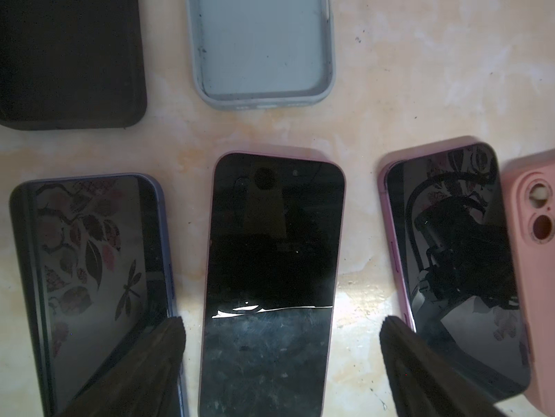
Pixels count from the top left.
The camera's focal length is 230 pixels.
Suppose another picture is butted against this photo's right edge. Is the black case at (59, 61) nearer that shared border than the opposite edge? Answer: no
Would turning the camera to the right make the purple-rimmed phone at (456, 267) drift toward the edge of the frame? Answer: no
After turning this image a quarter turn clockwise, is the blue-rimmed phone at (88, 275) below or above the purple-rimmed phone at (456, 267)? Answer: above
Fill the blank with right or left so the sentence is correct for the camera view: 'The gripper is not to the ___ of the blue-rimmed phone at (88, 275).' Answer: left
